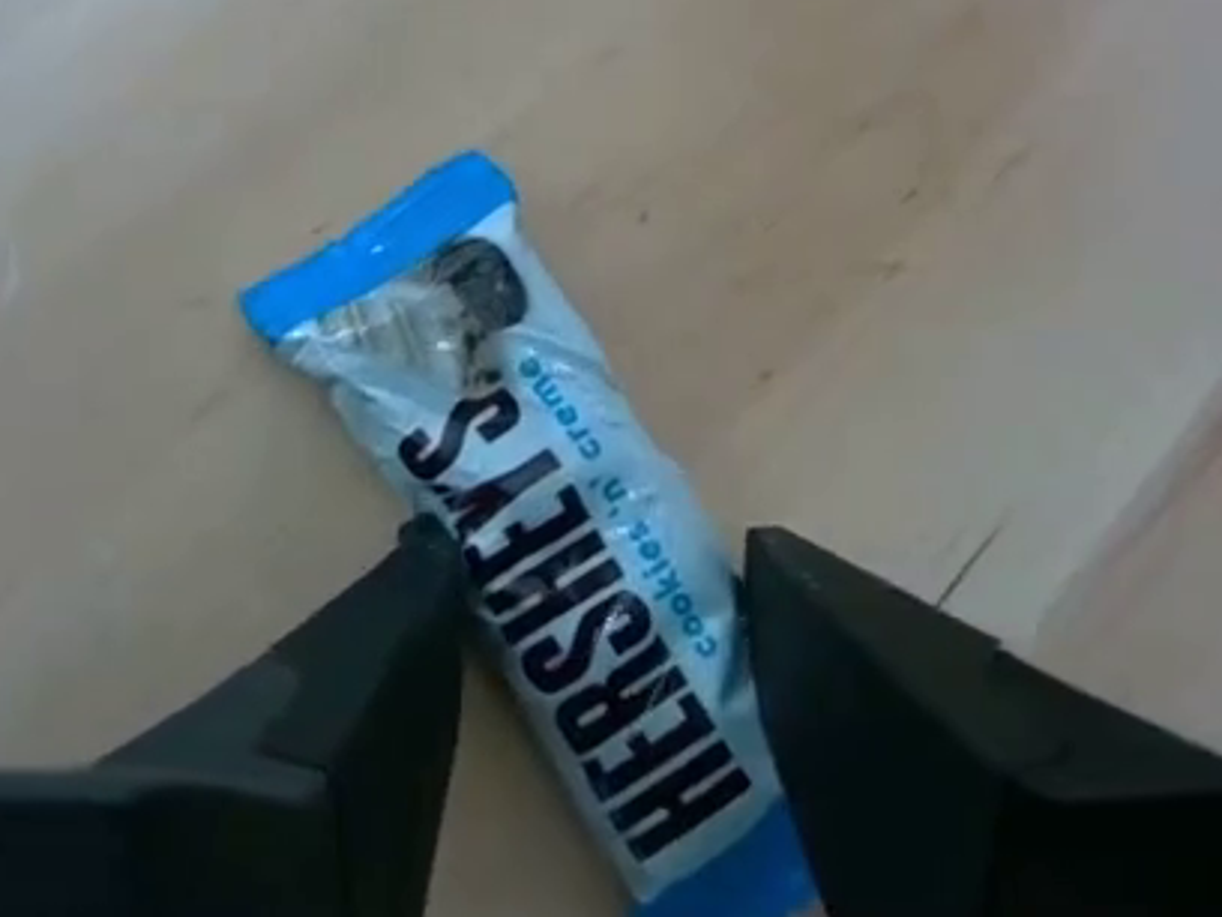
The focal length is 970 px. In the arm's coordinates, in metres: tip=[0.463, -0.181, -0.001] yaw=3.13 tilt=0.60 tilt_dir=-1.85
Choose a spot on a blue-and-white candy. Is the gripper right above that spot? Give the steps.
Blue-and-white candy: pixel (540, 510)
Going straight down, the gripper lands at: (607, 567)
Error right in the image ≈ -0.010 m
Error up in the image ≈ 0.005 m
Image right, in the arm's axes = (cos(yaw), sin(yaw)) = (cos(3.13), sin(3.13)) = (-1.000, 0.012)
Image up, in the arm's axes = (-sin(yaw), cos(yaw)) = (-0.012, -1.000)
Move = error right · image right + error up · image up = -0.010 · (-1.000, 0.012) + 0.005 · (-0.012, -1.000) = (0.010, -0.005) m
New position = tip + move = (0.463, -0.181) + (0.010, -0.005) = (0.473, -0.186) m
Distance to move = √(0.010² + (-0.005)²) = 0.011 m
Lined up (within 0.02 m)? 0.011 < 0.02, so yes
